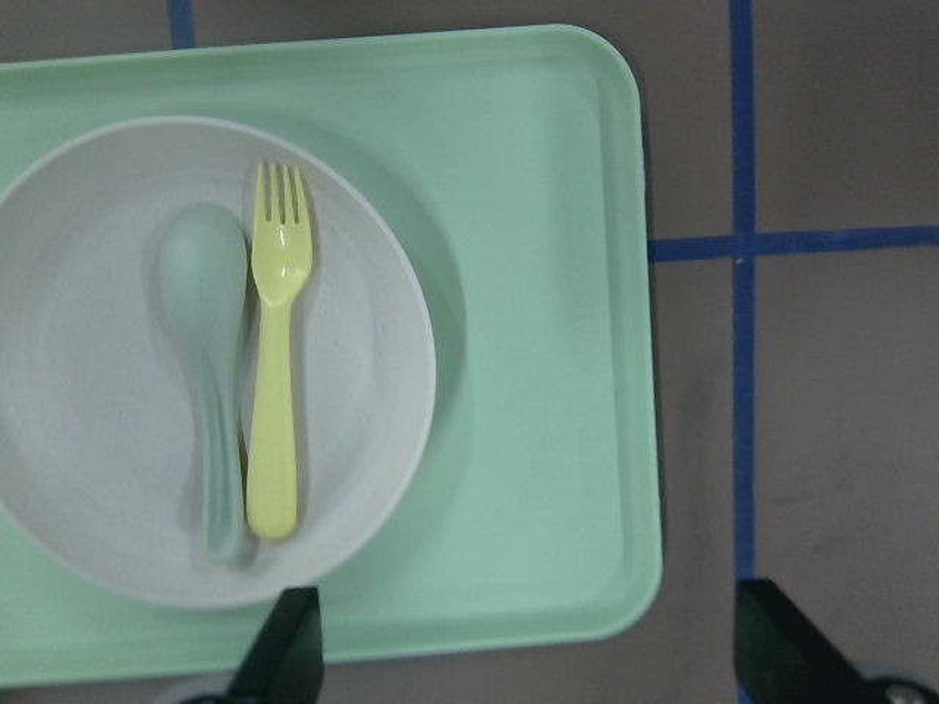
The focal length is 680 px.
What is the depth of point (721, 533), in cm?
32.2
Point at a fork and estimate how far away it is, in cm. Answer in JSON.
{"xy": [282, 248], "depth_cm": 28.6}
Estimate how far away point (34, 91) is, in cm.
28.6
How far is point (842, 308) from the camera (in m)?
0.31
